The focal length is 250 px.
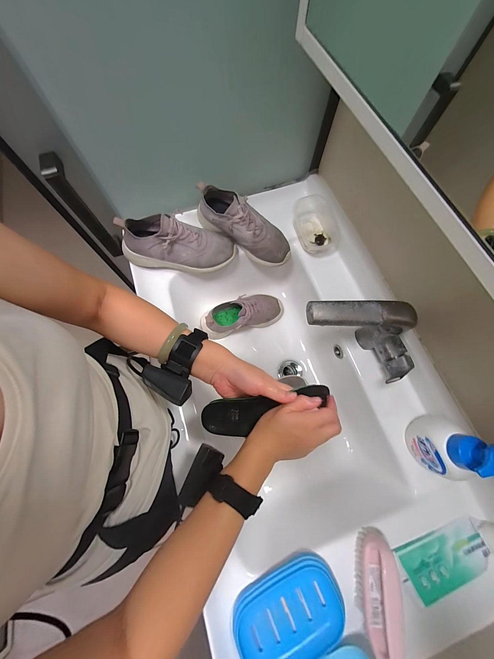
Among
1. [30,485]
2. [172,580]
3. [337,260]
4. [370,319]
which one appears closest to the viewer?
[30,485]

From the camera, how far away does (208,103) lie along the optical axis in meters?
0.309

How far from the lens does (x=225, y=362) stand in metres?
0.362

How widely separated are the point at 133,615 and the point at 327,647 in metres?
0.295

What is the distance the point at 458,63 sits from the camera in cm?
48.4

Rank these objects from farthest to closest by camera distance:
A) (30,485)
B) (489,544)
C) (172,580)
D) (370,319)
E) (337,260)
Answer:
(337,260) → (489,544) → (370,319) → (172,580) → (30,485)

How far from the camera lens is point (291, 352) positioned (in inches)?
26.74

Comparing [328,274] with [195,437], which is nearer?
[195,437]

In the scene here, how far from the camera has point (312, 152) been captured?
542mm

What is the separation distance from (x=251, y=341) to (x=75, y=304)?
420mm

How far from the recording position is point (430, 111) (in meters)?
0.551

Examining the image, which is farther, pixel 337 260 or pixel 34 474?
pixel 337 260

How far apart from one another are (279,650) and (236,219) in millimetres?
660

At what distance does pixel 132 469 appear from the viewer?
1.094 ft

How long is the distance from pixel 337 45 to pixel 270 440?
58.1 cm

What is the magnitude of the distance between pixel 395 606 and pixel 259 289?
1.873 ft

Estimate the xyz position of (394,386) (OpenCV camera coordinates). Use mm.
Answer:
(286, 104, 492)

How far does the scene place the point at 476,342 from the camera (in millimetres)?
428

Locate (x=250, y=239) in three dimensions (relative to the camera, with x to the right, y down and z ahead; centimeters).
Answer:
(1.0, -19.5, 51.8)

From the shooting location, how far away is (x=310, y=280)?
2.059 feet

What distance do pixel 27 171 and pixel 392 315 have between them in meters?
0.652

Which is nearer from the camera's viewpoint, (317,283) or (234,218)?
(234,218)

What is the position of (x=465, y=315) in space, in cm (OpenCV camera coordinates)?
(37.7, -2.8, 42.7)
